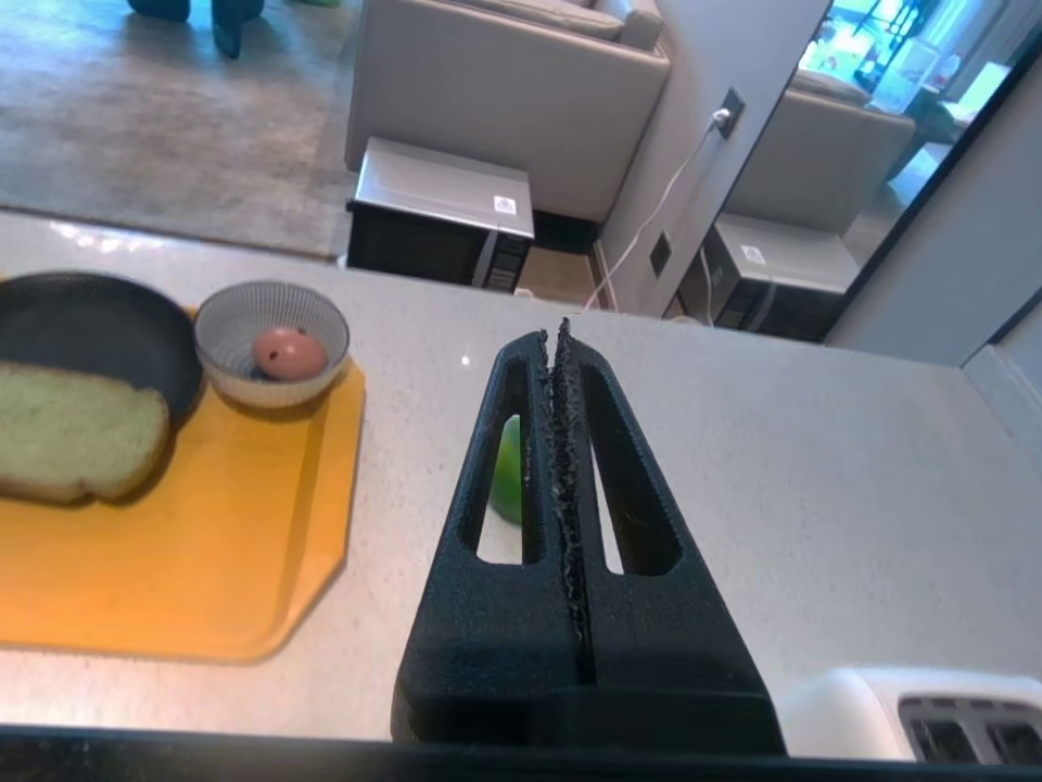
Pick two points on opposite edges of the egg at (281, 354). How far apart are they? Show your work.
Physical size: about 5.6 cm
Edge pixels: (253, 354), (327, 354)
Apparent size = 327 - 253 = 74 px
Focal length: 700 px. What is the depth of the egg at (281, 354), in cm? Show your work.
Depth = focal length * physical size / apparent size = 700 * 5.6 / 74 = 53.0 cm
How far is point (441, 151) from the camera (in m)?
2.10
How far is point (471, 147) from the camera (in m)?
2.10
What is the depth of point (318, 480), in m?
0.49
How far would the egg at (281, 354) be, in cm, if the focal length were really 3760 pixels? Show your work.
Depth = focal length * physical size / apparent size = 3760 * 5.6 / 74 = 284.5 cm
